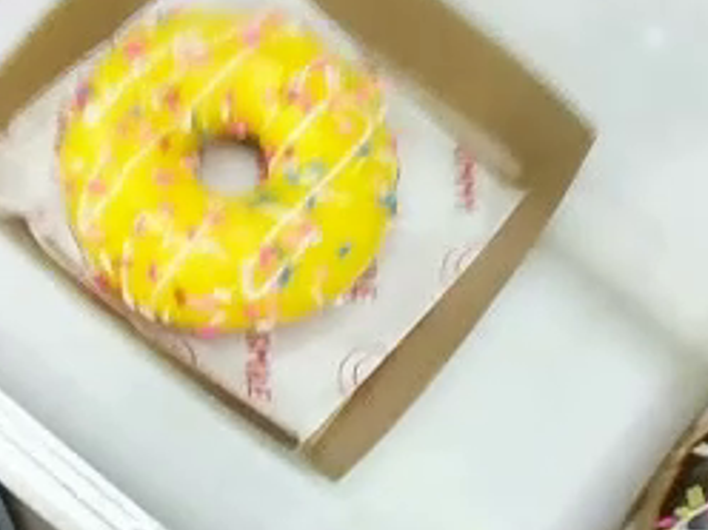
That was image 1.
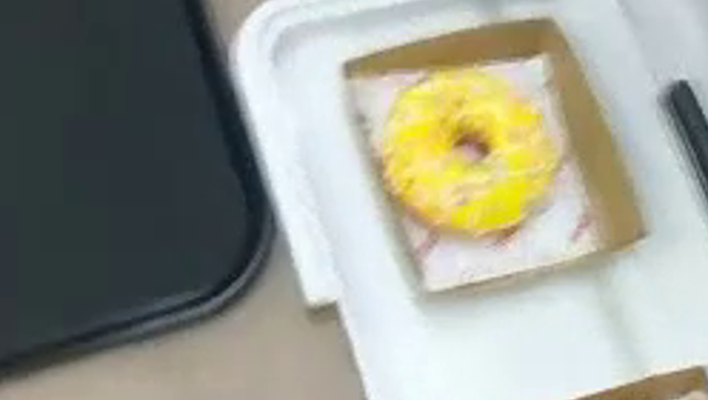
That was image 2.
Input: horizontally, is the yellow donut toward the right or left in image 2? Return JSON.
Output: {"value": "right"}
